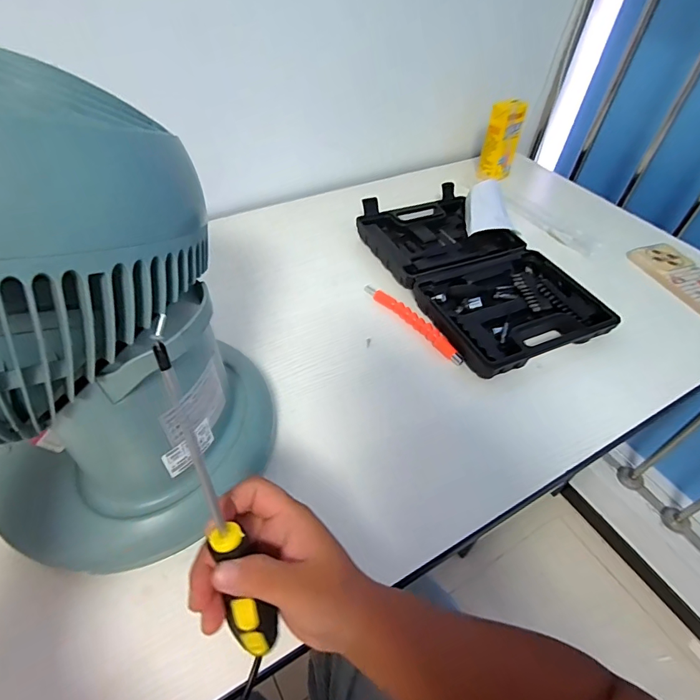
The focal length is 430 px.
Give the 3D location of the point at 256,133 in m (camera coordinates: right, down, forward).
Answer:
(-0.219, -0.509, 1.016)

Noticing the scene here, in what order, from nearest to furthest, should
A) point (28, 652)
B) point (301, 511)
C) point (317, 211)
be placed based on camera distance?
point (301, 511) < point (28, 652) < point (317, 211)

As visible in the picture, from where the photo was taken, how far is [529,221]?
757mm

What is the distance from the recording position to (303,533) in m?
0.261

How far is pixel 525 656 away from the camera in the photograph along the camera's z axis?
0.311 m

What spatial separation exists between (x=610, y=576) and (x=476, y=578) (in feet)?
1.150

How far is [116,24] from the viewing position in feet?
2.768

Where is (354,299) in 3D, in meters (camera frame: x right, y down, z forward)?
(0.006, -0.068, 0.584)

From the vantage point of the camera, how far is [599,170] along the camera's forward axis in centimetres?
93.5

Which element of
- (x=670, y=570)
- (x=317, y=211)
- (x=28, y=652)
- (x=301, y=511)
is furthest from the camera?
(x=670, y=570)

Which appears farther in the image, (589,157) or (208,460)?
(589,157)

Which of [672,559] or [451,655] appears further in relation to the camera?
[672,559]

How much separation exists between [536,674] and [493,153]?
0.807m

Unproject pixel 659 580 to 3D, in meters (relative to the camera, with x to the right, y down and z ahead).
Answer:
(0.770, 0.573, 1.075)

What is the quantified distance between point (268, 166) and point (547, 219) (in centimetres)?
65.9

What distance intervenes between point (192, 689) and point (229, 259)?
523 mm

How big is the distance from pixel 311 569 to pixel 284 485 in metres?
0.154

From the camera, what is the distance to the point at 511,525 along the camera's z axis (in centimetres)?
117.2

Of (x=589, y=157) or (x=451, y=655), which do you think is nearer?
(x=451, y=655)

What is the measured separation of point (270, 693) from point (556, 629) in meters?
0.808

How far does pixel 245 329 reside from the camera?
1.791ft

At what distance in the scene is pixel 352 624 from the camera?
0.256 meters

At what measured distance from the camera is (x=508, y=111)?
76.4cm
